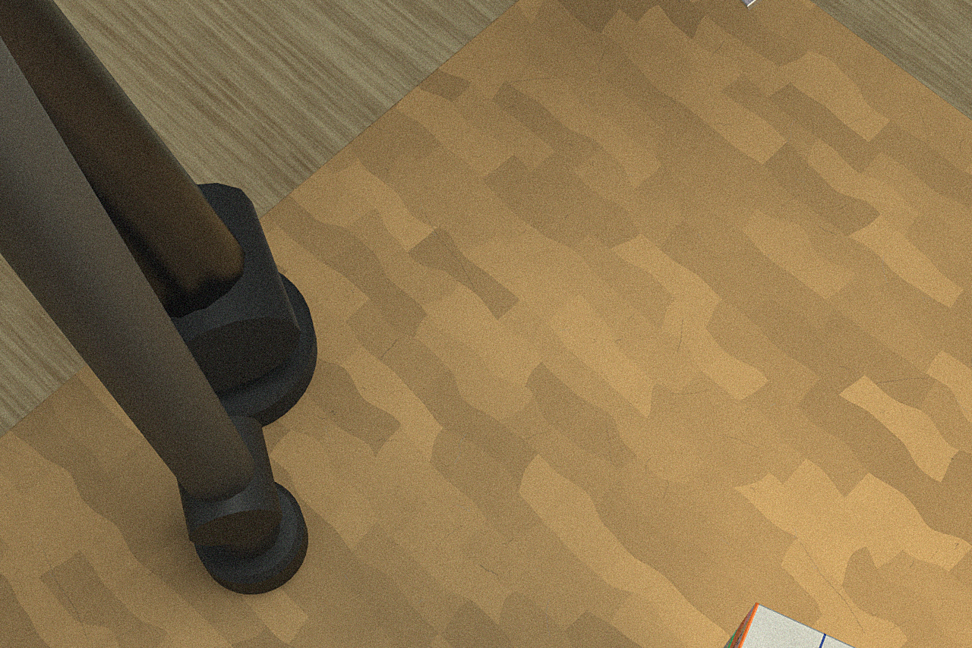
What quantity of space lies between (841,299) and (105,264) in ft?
1.990

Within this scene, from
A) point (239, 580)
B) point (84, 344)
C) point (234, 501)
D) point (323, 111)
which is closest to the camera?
point (84, 344)

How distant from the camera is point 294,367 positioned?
3.158 feet

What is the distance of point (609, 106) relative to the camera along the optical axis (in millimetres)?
1088

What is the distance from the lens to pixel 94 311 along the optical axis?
0.575 m

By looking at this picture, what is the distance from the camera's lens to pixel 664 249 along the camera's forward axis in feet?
3.412

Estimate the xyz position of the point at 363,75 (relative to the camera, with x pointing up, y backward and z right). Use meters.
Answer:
(0.317, -1.899, -0.156)

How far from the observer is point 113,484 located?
96.5 centimetres

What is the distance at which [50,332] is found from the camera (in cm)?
174.6

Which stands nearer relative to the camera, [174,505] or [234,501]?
[234,501]

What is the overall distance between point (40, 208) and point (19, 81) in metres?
0.054

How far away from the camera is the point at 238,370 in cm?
91.2

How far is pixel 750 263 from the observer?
3.399ft

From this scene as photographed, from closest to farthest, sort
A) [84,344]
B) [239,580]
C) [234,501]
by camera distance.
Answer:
[84,344]
[234,501]
[239,580]

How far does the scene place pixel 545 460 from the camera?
3.199ft

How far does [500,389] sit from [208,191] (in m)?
0.238

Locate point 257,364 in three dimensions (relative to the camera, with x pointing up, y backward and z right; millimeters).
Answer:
(-25, -915, -141)

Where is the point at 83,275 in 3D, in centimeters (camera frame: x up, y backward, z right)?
(1.8, -55.1, -14.9)

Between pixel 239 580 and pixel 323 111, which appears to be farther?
pixel 323 111

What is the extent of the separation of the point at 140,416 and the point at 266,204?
1158 mm

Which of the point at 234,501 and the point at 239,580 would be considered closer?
the point at 234,501

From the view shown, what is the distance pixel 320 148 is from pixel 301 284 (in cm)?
85.3

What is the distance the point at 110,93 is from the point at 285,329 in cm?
23.2
